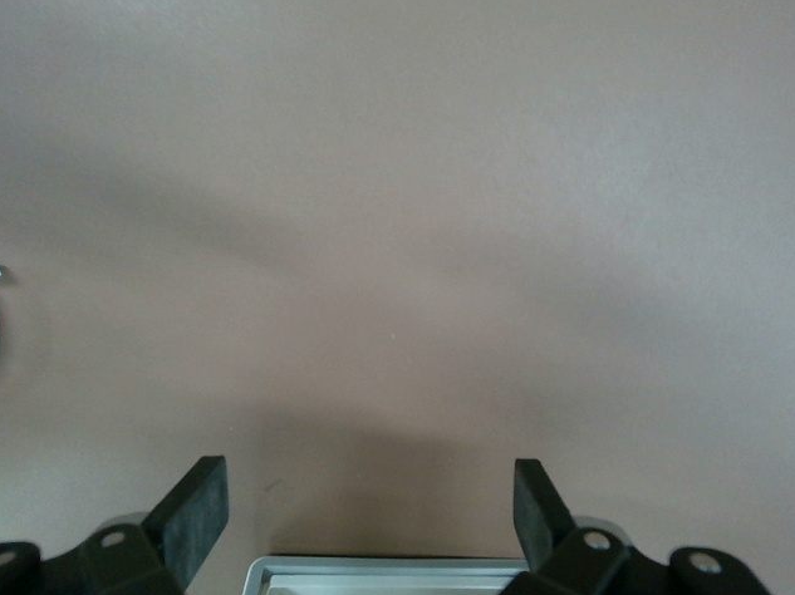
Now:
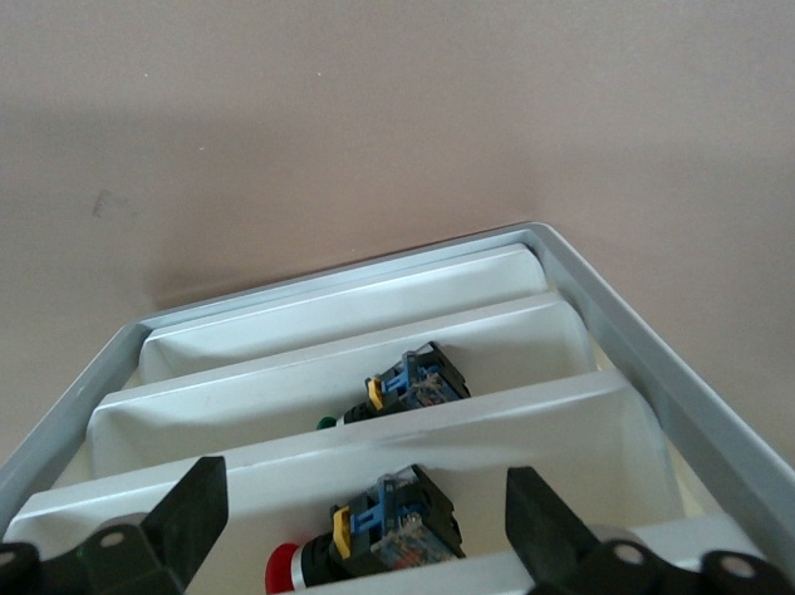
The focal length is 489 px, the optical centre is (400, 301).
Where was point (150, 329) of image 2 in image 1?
[271, 573]
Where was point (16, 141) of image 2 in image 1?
[242, 443]
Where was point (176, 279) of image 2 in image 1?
[297, 539]
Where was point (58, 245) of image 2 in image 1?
[228, 501]
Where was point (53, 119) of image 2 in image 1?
[273, 440]
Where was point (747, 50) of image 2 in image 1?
[681, 507]
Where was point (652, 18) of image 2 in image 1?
[637, 481]
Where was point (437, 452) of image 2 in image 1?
out of view
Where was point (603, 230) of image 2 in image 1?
hidden
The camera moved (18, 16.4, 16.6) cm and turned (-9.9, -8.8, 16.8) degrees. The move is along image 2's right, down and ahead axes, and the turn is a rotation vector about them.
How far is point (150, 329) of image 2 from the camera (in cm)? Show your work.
In image 1: (271, 573)
Lens distortion: small
With the camera's turn undone = (271, 573) rotated by (9.9, 8.8, -16.8) degrees = (419, 481)
Disparity in x = 419 − 150 = 269 px
Pixels from centre = 419 − 400 = 19 px
Depth = (focal length × move right − pixels from centre × move ahead) ÷ disparity = (489 × 18 − 19 × 16.6) ÷ 269 = (8802 − 315.4) ÷ 269 = 8486.6 ÷ 269 = 31.5 cm
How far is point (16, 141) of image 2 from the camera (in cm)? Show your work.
In image 1: (242, 443)
Lens distortion: small
With the camera's turn undone = (242, 443) rotated by (9.9, 8.8, -16.8) degrees = (357, 379)
Disparity in x = 357 − 16 = 341 px
Pixels from centre = 357 − 400 = -43 px
Depth = (focal length × move right − pixels from centre × move ahead) ÷ disparity = (489 × 18 − (-43) × 16.6) ÷ 341 = (8802 − (-713.8)) ÷ 341 = 9515.8 ÷ 341 = 27.9 cm
